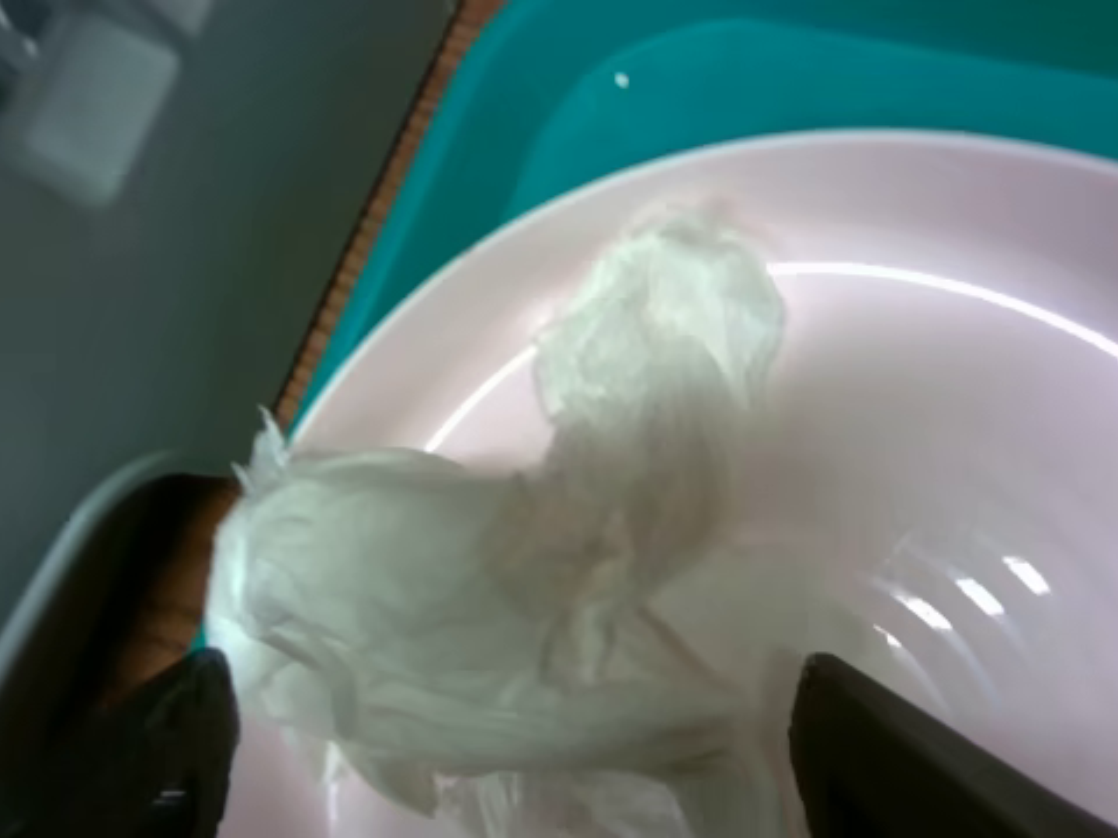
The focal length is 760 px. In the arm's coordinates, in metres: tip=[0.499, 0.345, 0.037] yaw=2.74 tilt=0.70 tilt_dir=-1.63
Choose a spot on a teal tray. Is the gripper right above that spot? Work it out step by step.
Teal tray: at (1114, 80)
Spot straight below the gripper: (547, 676)
Offset right in the picture ≈ 0.093 m
Offset up in the picture ≈ 0.095 m
Picture right, in the arm's axes = (cos(yaw), sin(yaw)) = (cos(2.74), sin(2.74)) = (-0.920, 0.391)
Picture up, in the arm's axes = (-sin(yaw), cos(yaw)) = (-0.391, -0.920)
Move = offset right × picture right + offset up × picture up = 0.093 × (-0.920, 0.391) + 0.095 × (-0.391, -0.920) = (-0.123, -0.051) m
New position = tip + move = (0.499, 0.345) + (-0.123, -0.051) = (0.376, 0.294) m
Length of the move = √((-0.123)² + (-0.051)²) = 0.133 m
Lined up (within 0.02 m)? 0.133 ≥ 0.02, so no
